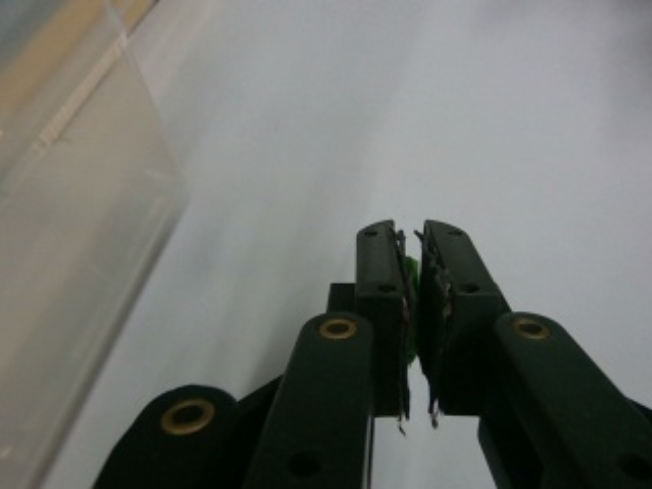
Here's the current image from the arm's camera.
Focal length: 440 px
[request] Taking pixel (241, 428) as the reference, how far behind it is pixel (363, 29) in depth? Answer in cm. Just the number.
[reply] 16.2
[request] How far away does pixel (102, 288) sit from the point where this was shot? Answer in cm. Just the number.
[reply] 16.3
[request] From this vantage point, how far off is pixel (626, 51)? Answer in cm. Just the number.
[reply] 21.3
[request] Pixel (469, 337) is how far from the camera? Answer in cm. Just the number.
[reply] 7.8
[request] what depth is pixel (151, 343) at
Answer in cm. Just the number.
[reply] 15.3
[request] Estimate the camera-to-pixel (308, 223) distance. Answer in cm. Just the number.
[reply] 17.3
